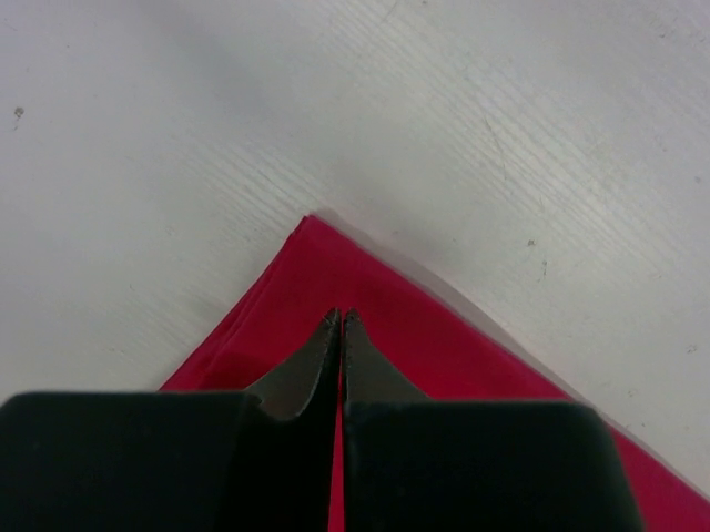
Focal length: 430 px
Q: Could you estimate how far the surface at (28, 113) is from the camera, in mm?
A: 182 millimeters.
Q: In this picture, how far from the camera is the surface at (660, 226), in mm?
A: 169 millimeters.
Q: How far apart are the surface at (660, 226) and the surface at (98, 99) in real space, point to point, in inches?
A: 9.2 inches.
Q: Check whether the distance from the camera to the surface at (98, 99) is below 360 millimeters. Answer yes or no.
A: Yes.
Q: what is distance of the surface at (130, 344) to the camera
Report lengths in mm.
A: 212 millimeters.
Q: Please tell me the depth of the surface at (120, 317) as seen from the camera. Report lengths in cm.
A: 20.8 centimeters.
